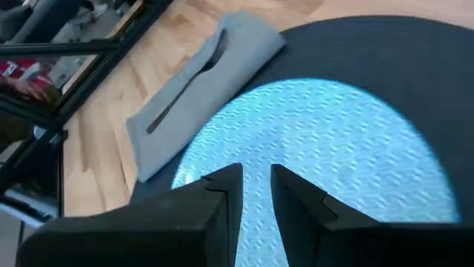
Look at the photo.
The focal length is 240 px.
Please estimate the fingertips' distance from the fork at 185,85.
About 0.250 m straight-line.
